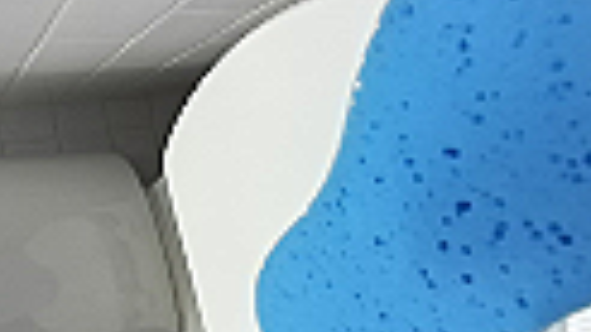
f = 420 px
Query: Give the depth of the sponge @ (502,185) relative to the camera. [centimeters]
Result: 14.0 centimeters
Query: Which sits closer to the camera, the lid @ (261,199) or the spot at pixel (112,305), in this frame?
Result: the lid @ (261,199)
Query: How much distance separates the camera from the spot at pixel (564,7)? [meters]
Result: 0.122 meters
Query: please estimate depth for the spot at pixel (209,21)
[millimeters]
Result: 396 millimeters
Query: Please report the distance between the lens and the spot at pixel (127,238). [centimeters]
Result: 48.4 centimeters
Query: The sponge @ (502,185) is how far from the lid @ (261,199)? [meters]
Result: 0.218 meters
